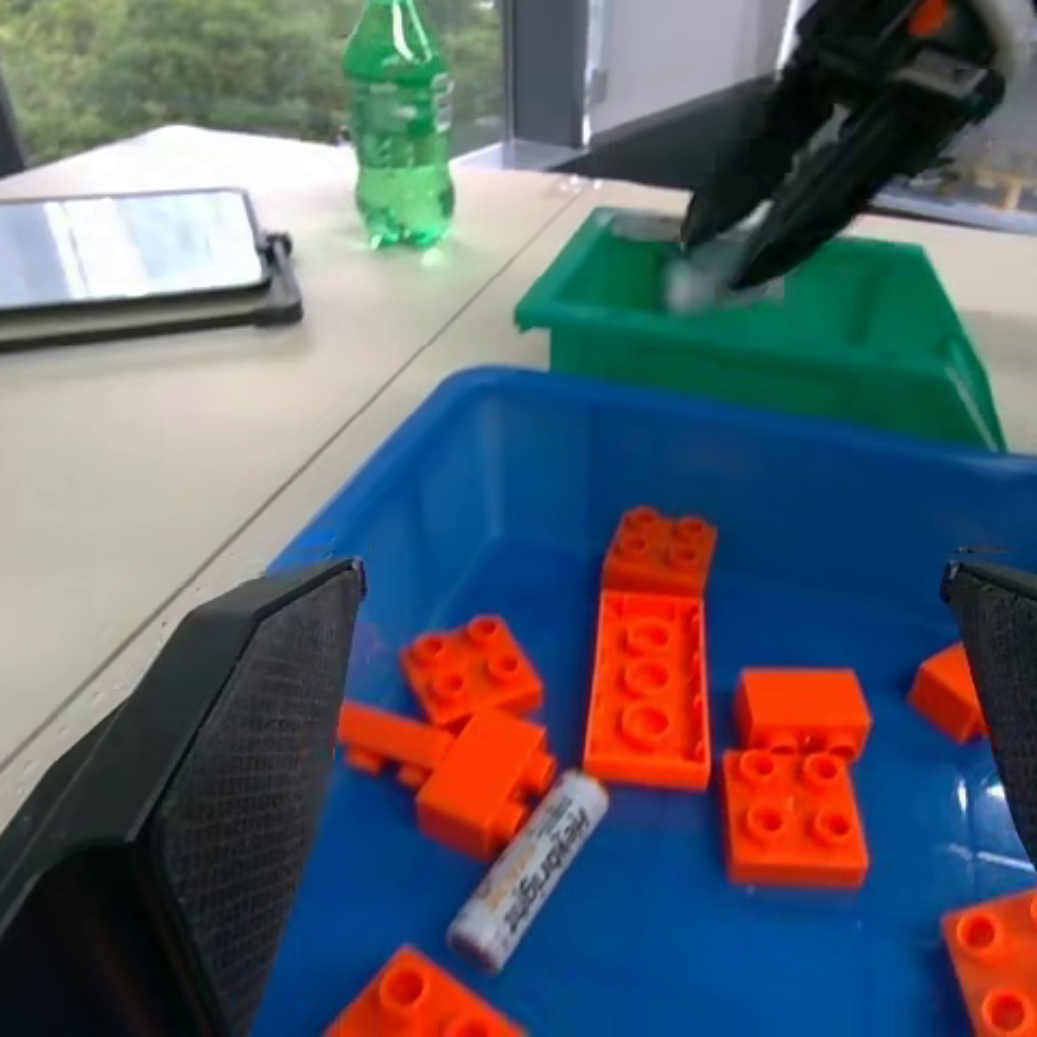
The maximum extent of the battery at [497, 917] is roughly 2in.
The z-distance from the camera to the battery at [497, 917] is 7in.
